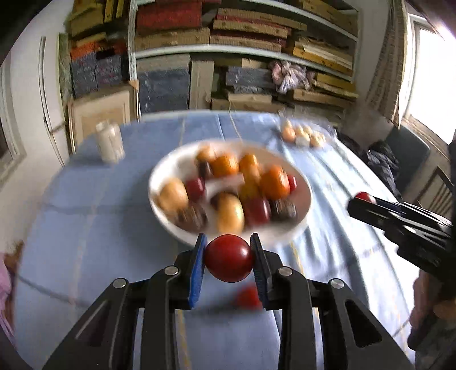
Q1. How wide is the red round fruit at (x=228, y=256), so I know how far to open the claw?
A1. about 28mm

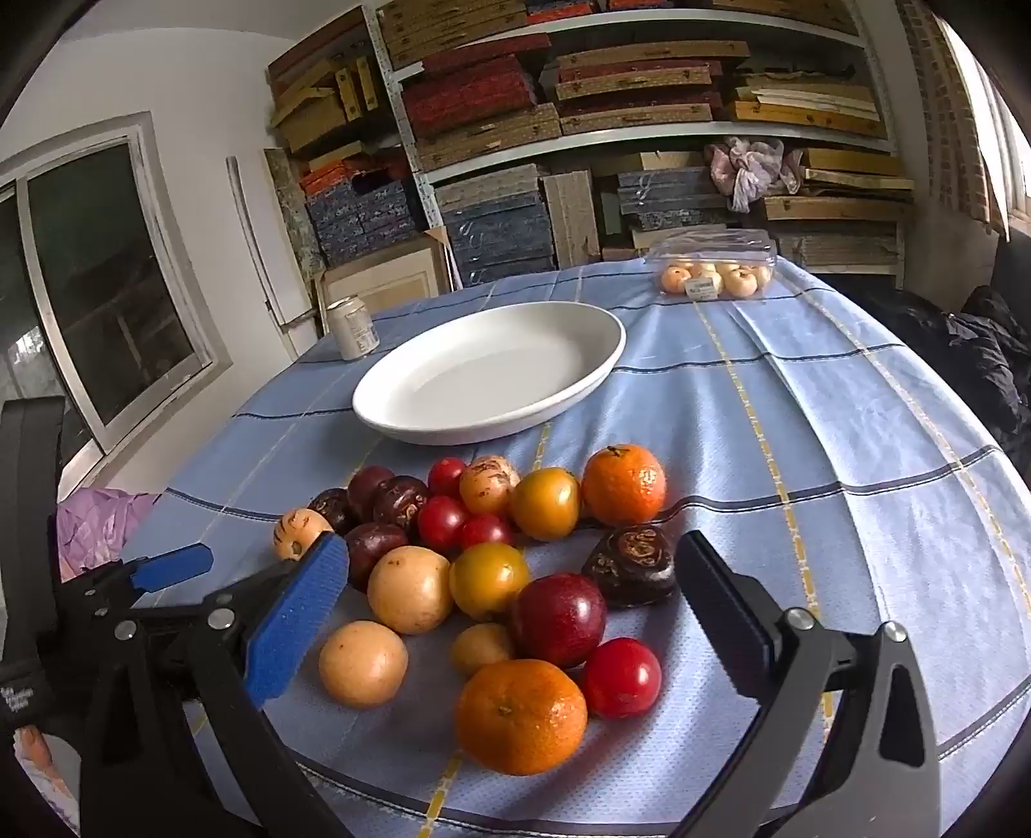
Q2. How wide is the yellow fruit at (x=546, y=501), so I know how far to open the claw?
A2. about 37mm

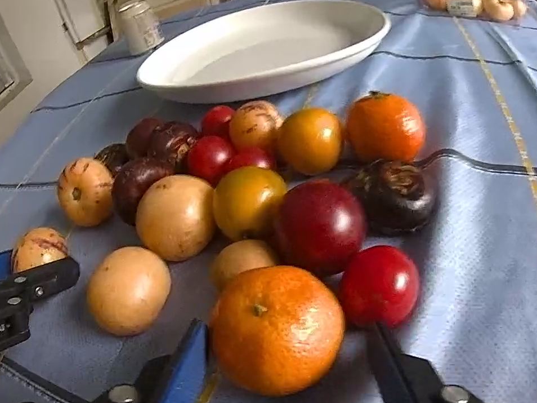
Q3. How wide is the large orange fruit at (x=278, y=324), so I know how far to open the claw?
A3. about 44mm

